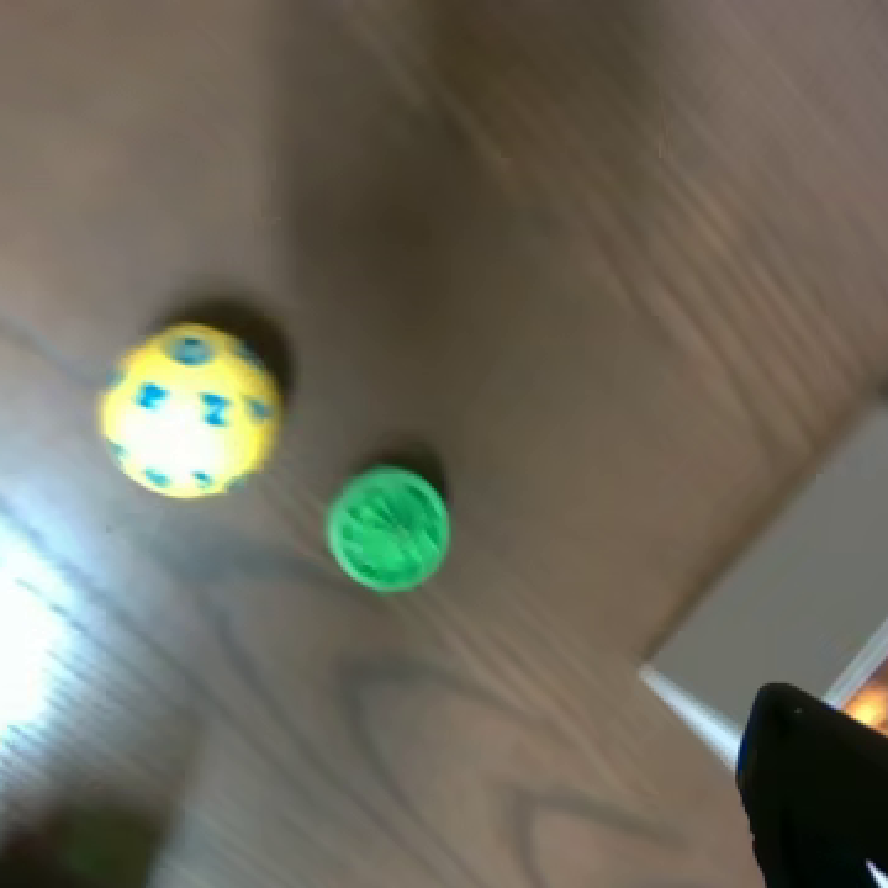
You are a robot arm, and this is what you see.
Operator check: the green disc left or right of TCP?

From what I can see, right.

How far across, left or right, is the yellow letter ball from the jaws?

Something like 5.5 cm to the left.

Please report the distance between the lens and the green disc.

About 34.2 cm from the camera.

After a 30 cm push forward along its pointing axis, is the end effector still shy of the yellow letter ball? (Y/N)

N

